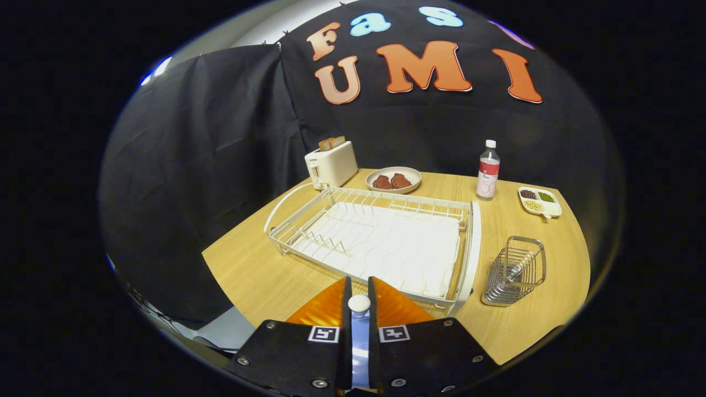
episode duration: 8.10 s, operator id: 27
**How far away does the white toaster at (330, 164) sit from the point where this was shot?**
58.5 cm

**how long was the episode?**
8.10 s

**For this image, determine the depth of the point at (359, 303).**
9.8 cm

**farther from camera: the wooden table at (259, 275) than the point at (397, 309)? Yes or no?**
yes

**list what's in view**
A toaster with bread, a bowl of dark reddish-brown food, a bottle, a divided dish, a white dish rack, a grey wire basket, a wooden table, black curtains, large letters and the gripper.

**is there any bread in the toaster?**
Yes, bread is sticking out of the top of the toaster.

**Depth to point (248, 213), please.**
92.6 cm

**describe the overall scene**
A gripper with orange fingers faces a light wooden table with a white dish rack in the middle. Kitchen items and food sit around the rack, including a toaster and a bottle. Black curtains hang behind the table with big colourful letters on them.

